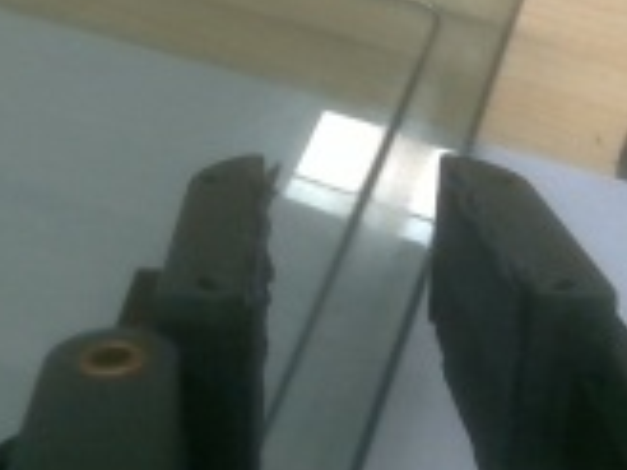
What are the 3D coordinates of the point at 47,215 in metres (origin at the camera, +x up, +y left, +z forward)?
(0.003, 0.042, 0.130)

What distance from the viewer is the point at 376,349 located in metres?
0.12

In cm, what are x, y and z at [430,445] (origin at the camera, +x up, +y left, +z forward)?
(-3.1, -1.7, 12.7)

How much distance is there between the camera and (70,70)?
15.3 cm

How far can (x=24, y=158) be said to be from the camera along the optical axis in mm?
142

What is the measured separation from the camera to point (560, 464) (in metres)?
0.08

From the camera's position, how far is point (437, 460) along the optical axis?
12.7 cm

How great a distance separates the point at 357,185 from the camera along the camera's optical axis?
0.13 meters

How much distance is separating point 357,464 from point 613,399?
0.186ft

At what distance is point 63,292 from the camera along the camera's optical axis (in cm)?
11.8

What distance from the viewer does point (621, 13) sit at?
0.582ft

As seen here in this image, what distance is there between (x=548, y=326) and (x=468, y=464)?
2.39 inches

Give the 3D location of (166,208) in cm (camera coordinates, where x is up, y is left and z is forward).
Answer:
(0.4, 2.3, 12.9)

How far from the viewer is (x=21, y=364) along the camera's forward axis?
0.11 meters
